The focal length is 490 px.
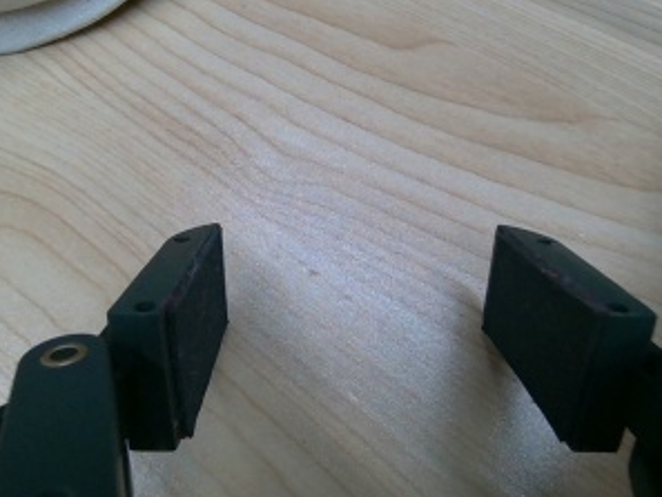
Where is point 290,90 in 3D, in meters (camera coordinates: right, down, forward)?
(-0.012, -0.046, 0.141)

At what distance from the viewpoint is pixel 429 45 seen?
0.151 meters

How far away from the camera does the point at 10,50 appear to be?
147 millimetres

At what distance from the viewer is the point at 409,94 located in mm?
141

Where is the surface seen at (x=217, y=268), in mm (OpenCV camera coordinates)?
(-21, 4, 87)

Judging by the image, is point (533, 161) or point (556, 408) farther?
point (533, 161)

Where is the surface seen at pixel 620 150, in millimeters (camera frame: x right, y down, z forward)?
(79, -27, 133)

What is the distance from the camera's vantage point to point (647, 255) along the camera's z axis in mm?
118

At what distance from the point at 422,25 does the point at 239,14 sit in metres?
0.060

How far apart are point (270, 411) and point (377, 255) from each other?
0.141 feet

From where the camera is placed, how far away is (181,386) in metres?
0.068

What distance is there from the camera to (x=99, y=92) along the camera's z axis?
13.9cm

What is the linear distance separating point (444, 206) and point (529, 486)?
64 mm

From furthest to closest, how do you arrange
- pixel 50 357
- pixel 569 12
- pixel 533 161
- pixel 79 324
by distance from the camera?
pixel 569 12, pixel 533 161, pixel 79 324, pixel 50 357

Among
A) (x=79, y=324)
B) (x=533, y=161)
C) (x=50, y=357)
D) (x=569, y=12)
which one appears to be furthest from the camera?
(x=569, y=12)

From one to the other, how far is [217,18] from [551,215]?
0.388 feet

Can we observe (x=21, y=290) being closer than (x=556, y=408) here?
No

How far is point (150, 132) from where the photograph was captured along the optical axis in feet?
0.435

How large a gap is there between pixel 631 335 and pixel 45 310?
112 millimetres

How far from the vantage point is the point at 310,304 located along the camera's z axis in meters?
0.109

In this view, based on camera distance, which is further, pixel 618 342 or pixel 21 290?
pixel 21 290

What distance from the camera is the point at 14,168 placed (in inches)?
4.94

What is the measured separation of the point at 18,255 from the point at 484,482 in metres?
0.114
